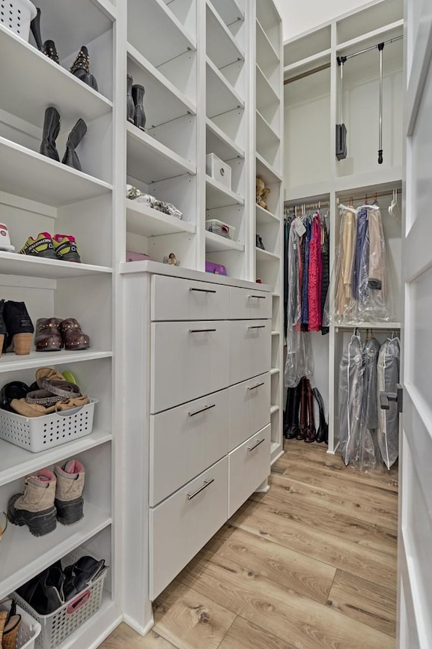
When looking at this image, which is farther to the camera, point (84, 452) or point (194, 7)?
point (194, 7)

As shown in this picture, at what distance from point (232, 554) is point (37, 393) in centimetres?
107

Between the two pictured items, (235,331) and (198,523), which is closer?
(198,523)

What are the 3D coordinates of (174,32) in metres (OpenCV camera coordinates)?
(-0.18, -1.24, 1.39)

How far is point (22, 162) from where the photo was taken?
920 mm

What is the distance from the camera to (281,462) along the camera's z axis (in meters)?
2.38

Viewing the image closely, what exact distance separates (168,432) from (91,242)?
0.72 metres

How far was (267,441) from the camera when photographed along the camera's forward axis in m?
1.95

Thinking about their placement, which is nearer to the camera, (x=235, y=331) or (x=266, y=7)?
(x=235, y=331)

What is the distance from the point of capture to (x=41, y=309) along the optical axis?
4.20 ft

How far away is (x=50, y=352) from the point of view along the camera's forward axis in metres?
1.09

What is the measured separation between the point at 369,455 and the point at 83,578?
192 centimetres

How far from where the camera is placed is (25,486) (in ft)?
3.52

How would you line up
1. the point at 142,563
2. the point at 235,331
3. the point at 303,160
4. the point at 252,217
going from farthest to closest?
the point at 303,160, the point at 252,217, the point at 235,331, the point at 142,563

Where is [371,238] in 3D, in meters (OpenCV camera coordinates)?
(1.08, -0.60, 2.34)

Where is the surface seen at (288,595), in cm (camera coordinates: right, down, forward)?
(27, 100, 127)

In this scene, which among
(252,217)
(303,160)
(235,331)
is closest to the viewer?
(235,331)

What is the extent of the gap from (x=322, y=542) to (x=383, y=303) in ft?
4.97

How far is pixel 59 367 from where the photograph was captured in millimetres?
1306

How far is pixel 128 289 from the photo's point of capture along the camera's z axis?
3.71 ft

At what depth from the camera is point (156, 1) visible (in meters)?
1.23

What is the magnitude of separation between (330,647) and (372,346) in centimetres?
176

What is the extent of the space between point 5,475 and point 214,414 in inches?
31.1
